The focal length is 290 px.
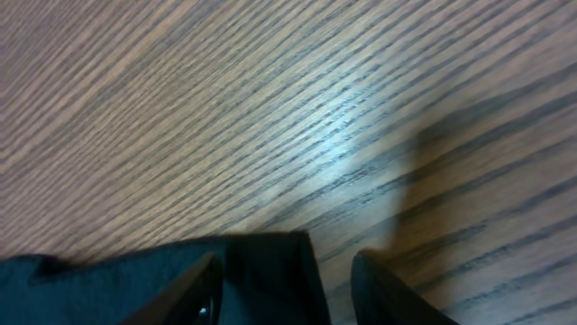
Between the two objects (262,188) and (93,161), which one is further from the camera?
(93,161)

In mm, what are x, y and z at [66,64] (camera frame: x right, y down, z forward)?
(-106, -47, 140)

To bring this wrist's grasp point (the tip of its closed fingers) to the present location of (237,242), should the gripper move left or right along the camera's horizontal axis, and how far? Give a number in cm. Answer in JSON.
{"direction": "left", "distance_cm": 1.8}

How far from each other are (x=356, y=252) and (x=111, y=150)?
0.376 ft

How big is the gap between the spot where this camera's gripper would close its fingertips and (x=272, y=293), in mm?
17

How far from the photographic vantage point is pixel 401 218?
0.306 ft

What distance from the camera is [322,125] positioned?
100 millimetres

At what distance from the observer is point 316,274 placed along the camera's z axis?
4.01 inches

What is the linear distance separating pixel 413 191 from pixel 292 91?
52 mm

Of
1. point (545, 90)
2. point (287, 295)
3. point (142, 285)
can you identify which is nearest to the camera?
point (545, 90)

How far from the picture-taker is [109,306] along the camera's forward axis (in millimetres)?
132

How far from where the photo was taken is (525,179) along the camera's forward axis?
8.2 cm

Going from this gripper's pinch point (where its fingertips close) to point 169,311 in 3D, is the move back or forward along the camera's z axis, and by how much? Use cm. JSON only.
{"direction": "back", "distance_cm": 3.7}

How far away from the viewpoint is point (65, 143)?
143mm

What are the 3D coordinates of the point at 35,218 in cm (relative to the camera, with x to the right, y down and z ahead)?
(-13.2, 3.0, 15.3)

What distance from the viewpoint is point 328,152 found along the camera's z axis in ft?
0.328

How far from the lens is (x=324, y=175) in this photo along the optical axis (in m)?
0.101

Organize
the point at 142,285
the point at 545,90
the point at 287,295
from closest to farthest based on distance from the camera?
the point at 545,90, the point at 287,295, the point at 142,285

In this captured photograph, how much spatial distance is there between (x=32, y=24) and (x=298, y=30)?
0.142 meters

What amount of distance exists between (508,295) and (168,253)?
4.74 inches

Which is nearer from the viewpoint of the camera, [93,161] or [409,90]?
[409,90]

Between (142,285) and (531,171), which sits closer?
(531,171)

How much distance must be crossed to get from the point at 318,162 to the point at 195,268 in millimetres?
51

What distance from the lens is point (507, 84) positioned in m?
0.082

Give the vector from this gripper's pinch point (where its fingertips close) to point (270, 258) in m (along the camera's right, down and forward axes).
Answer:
(-0.005, 0.000, 0.010)

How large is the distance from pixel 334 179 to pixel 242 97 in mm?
45

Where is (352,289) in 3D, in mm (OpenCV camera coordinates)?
(22, 42, 96)
